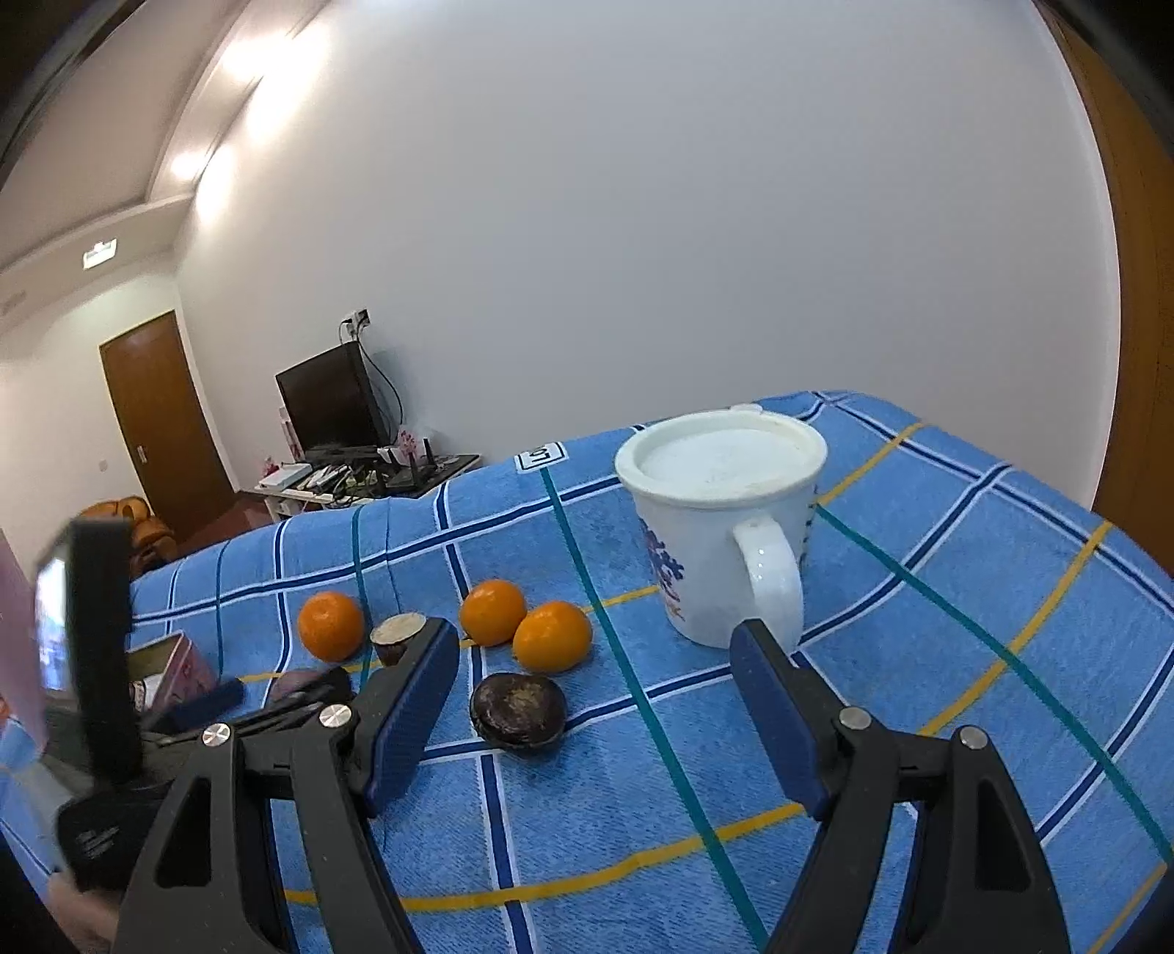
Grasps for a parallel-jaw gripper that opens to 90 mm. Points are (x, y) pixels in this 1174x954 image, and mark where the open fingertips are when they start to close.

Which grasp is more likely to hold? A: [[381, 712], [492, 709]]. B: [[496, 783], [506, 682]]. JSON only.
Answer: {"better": "B", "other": "finger_hits_object"}

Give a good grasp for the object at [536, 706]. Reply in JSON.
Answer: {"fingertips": [[464, 754], [587, 693]]}

